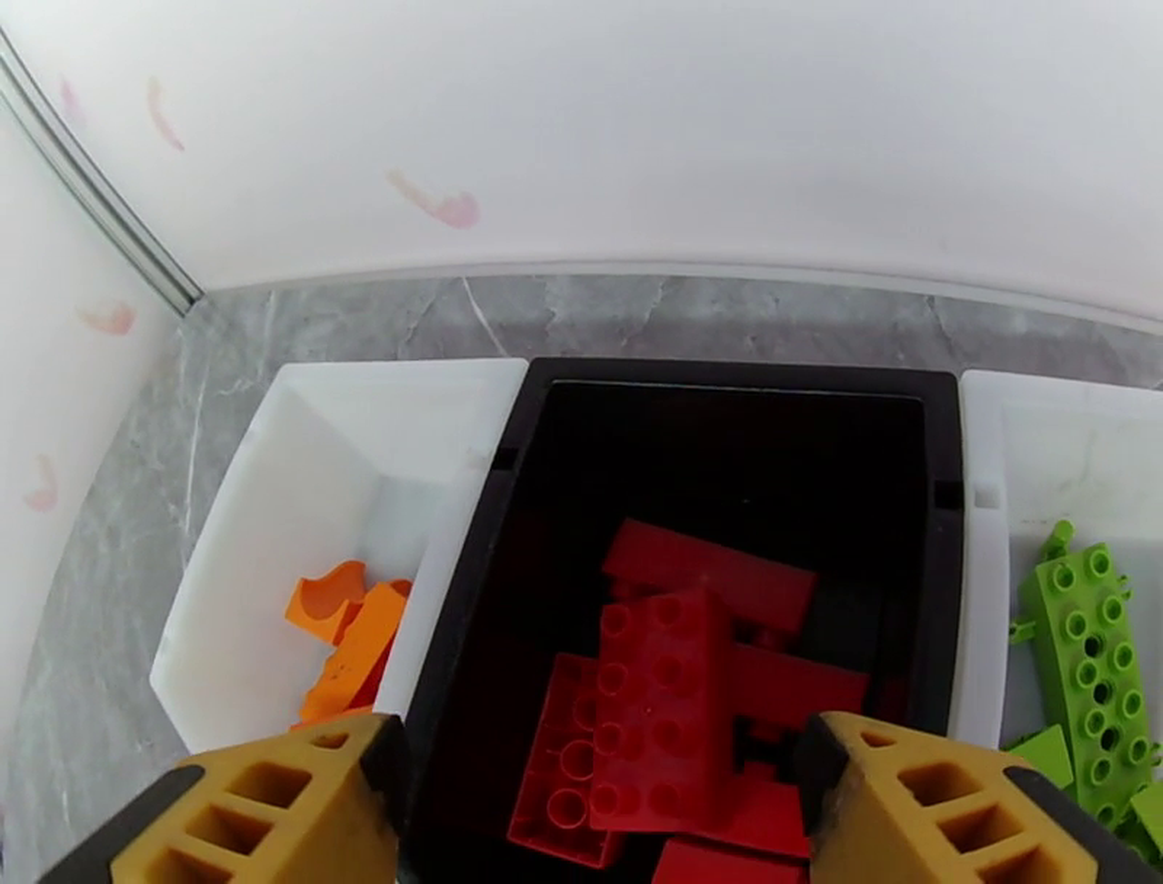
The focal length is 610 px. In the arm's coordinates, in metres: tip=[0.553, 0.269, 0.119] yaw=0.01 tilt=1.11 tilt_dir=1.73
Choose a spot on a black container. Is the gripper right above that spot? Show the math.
Black container: pixel (826, 471)
Going straight down, the gripper lands at: (672, 768)
Gap right in the picture ≈ 0.050 m
Gap up in the picture ≈ 0.076 m
Picture right, in the arm's axes = (cos(yaw), sin(yaw)) = (cos(0.01), sin(0.01)) = (1.000, 0.010)
Picture up, in the arm's axes = (-sin(yaw), cos(yaw)) = (-0.010, 1.000)
Move = gap right × picture right + gap up × picture up = 0.050 × (1.000, 0.010) + 0.076 × (-0.010, 1.000) = (0.049, 0.076) m
Goal = tip + move = (0.553, 0.269) + (0.049, 0.076) = (0.602, 0.345) m
Length of the move = √(0.049² + 0.076²) = 0.090 m
Lined up (within 0.02 m)? 0.090 ≥ 0.02, so no
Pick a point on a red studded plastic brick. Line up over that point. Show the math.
Red studded plastic brick: pixel (647, 560)
Going straight down, the gripper lands at: (672, 768)
Gap right in the picture ≈ -0.006 m
Gap up in the picture ≈ 0.064 m
Picture right, in the arm's axes = (cos(yaw), sin(yaw)) = (cos(0.01), sin(0.01)) = (1.000, 0.010)
Picture up, in the arm's axes = (-sin(yaw), cos(yaw)) = (-0.010, 1.000)
Move = gap right × picture right + gap up × picture up = -0.006 × (1.000, 0.010) + 0.064 × (-0.010, 1.000) = (-0.007, 0.064) m
Goal = tip + move = (0.553, 0.269) + (-0.007, 0.064) = (0.546, 0.333) m
Length of the move = √((-0.007)² + 0.064²) = 0.064 m
Lined up before moving (within 0.02 m)? 0.064 ≥ 0.02, so no
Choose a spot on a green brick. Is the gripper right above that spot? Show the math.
Green brick: pixel (1072, 596)
Going straight down, the gripper lands at: (672, 768)
Gap right in the picture ≈ 0.128 m
Gap up in the picture ≈ 0.029 m
Picture right, in the arm's axes = (cos(yaw), sin(yaw)) = (cos(0.01), sin(0.01)) = (1.000, 0.010)
Picture up, in the arm's axes = (-sin(yaw), cos(yaw)) = (-0.010, 1.000)
Move = gap right × picture right + gap up × picture up = 0.128 × (1.000, 0.010) + 0.029 × (-0.010, 1.000) = (0.128, 0.030) m
Goal = tip + move = (0.553, 0.269) + (0.128, 0.030) = (0.681, 0.299) m
Length of the move = √(0.128² + 0.030²) = 0.131 m
Lined up (within 0.02 m)? 0.131 ≥ 0.02, so no
